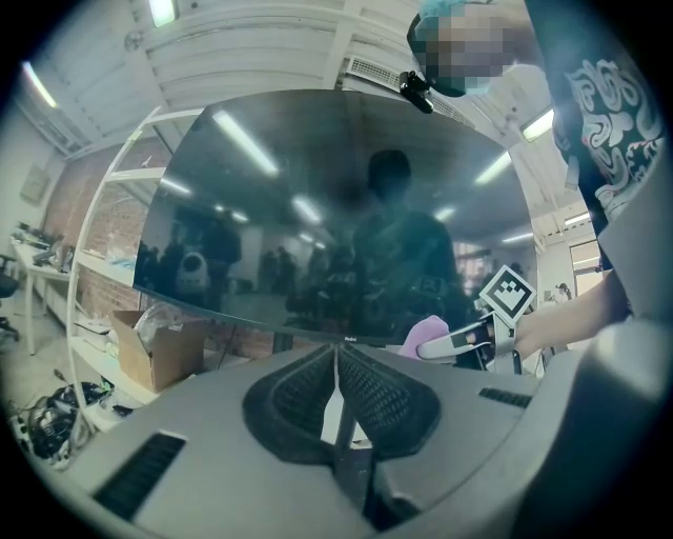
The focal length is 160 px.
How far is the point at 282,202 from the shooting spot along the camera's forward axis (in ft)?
1.044

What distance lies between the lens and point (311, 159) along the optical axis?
331mm

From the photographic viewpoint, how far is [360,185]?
326mm

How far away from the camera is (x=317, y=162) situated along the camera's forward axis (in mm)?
330

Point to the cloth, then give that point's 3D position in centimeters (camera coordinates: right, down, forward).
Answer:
(429, 335), at (15.2, 11.2, 22.6)

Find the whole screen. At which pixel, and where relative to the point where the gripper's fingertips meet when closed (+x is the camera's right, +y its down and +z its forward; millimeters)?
(337,200), offset (-7, -194, 211)

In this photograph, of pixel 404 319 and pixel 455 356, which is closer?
pixel 455 356

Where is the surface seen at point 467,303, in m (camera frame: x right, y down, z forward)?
(0.302, 0.086, 0.300)

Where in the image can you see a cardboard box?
(159,353)

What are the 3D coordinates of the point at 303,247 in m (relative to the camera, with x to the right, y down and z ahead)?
(-0.066, -0.037, 0.309)

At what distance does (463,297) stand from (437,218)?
0.191 meters

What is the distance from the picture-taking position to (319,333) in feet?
0.950

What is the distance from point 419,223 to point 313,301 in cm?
27.8

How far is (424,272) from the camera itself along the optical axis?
12.15 inches

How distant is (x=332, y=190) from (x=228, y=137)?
15.21 inches

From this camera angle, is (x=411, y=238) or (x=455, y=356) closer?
(x=455, y=356)

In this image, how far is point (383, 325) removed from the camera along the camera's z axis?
11.59 inches

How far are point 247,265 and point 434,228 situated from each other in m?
0.413

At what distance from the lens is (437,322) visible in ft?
0.758
